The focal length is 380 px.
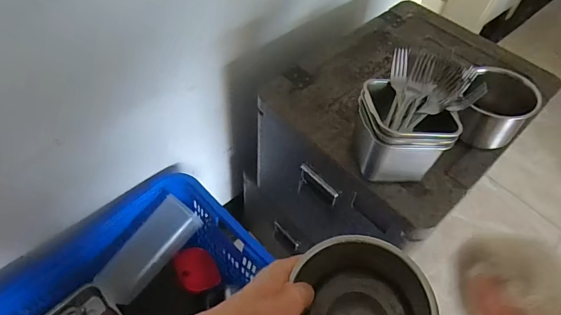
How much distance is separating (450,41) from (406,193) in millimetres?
467

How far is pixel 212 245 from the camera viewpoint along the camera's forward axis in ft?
3.235

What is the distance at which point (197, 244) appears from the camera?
0.987 meters

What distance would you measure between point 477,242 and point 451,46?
740 mm

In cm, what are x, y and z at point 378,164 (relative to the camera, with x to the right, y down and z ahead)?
(16.3, 1.1, 62.9)

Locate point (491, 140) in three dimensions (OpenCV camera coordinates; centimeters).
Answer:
(39.7, -3.2, 71.5)

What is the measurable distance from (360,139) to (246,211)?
677 millimetres

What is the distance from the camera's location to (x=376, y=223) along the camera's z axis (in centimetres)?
69.4

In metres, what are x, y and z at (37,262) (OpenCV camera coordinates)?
(-0.544, 0.235, 0.837)

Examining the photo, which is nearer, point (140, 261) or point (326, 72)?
point (326, 72)

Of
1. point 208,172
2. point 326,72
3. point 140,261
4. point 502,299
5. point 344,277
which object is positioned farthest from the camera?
point 208,172

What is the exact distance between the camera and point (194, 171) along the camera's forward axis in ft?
3.613

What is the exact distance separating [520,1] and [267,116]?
2.110 meters

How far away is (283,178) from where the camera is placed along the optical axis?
913 mm

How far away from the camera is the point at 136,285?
2.954 ft

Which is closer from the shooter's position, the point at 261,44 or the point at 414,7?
the point at 261,44

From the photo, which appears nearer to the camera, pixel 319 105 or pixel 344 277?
pixel 344 277

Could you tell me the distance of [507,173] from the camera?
1.689 metres

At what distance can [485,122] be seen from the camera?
27.37 inches

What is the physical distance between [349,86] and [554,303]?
2.067ft

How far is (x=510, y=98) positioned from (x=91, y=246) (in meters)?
0.946

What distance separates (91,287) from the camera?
2.911ft

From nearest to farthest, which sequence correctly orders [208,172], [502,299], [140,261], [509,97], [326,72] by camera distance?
[502,299]
[509,97]
[326,72]
[140,261]
[208,172]
